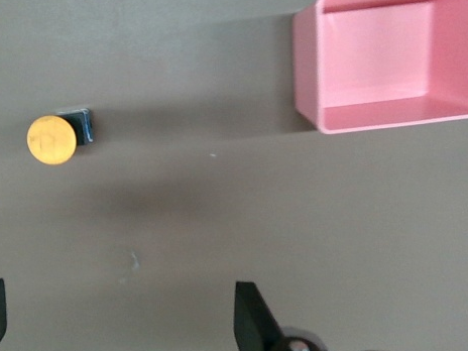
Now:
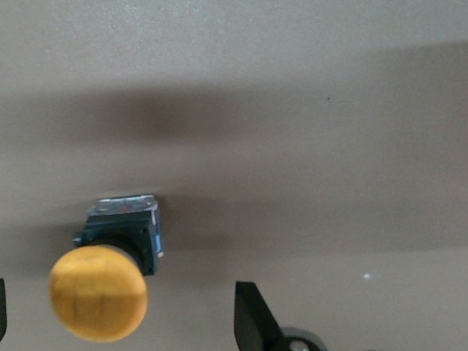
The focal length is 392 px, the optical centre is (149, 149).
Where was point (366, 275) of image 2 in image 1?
[212, 154]
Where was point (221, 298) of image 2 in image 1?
[130, 171]
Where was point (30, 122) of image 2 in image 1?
[14, 67]
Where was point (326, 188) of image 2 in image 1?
[185, 102]
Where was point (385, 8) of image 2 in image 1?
[208, 1]
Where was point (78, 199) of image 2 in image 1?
[43, 113]
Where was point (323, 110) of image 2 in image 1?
[179, 57]
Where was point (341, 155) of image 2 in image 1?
[191, 83]
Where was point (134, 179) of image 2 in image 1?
[76, 99]
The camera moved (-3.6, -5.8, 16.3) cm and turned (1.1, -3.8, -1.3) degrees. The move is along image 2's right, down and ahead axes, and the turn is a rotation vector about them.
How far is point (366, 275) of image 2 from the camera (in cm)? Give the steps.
Same point in image 1: (212, 154)
Lens distortion: small
Without the rotation = (212, 154) rotated by (-1.1, 3.8, 1.3) degrees = (239, 163)
Disparity in x = 239 − 366 = -127 px
Pixels from centre = 239 − 149 = 90 px
Depth = (focal length × move right − pixels from centre × move ahead) ÷ disparity = (392 × (-3.6) − 90 × 16.3) ÷ (-127) = (-1411.2 − 1467) ÷ (-127) = -2878.2 ÷ (-127) = 22.7 cm
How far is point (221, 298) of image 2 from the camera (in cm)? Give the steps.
Same point in image 1: (130, 171)
Lens distortion: small
Without the rotation = (130, 171) rotated by (-1.1, 3.8, 1.3) degrees = (155, 178)
Disparity in y = 178 − 298 = -120 px
Pixels from centre = 178 − 149 = 29 px
Depth = (focal length × move down − pixels from centre × move ahead) ÷ disparity = (392 × (-5.8) − 29 × 16.3) ÷ (-120) = (-2273.6 − 472.7) ÷ (-120) = -2746.3 ÷ (-120) = 22.9 cm
